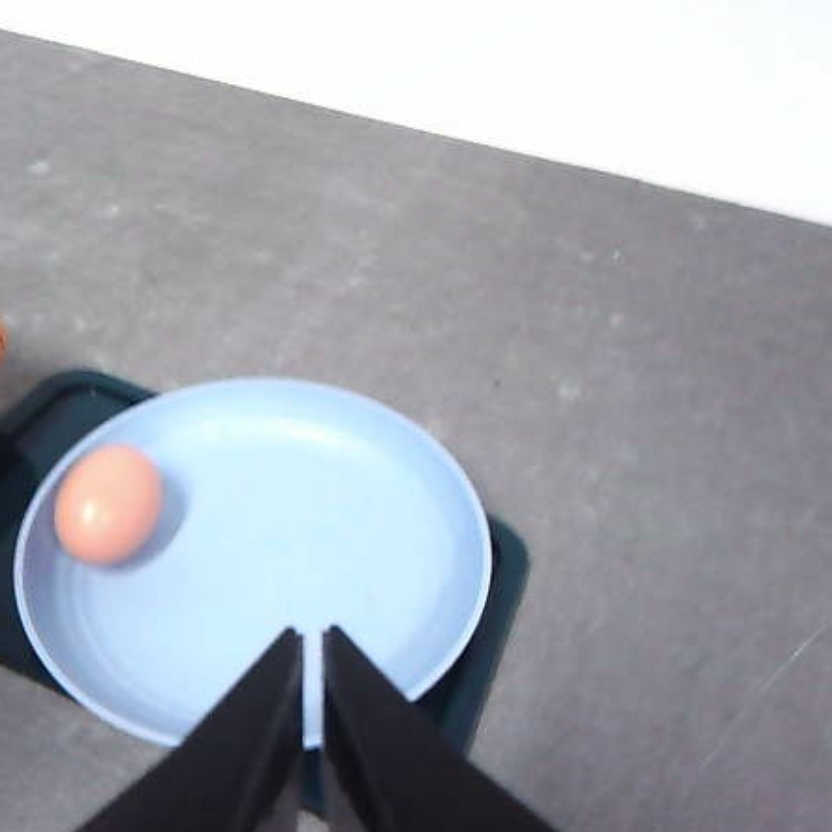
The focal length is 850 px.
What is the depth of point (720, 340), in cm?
52.6
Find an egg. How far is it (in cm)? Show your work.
Pixel: (111, 496)
Edges: (98, 564), (118, 445)
Apparent span = sqrt((118 - 98)^2 + (564 - 445)^2) = 121 px
Actual span ≈ 5.3 cm
Depth = focal length * actual span / apparent span = 850 * 5.3 / 121 = 37.2 cm
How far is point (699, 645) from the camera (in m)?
0.374
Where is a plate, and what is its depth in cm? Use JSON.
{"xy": [316, 515], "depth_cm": 39.7}
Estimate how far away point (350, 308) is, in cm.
52.5
